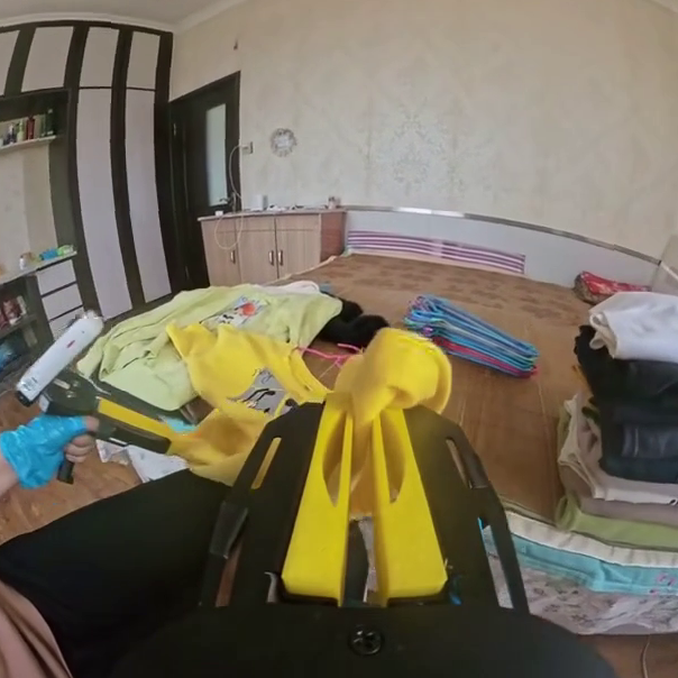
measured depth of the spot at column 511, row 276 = 204.1 cm.
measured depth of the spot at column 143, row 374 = 70.2 cm.
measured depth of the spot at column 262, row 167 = 267.7 cm.
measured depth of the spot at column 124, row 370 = 73.3 cm.
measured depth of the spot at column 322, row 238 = 225.8 cm.
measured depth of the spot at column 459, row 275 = 191.9 cm.
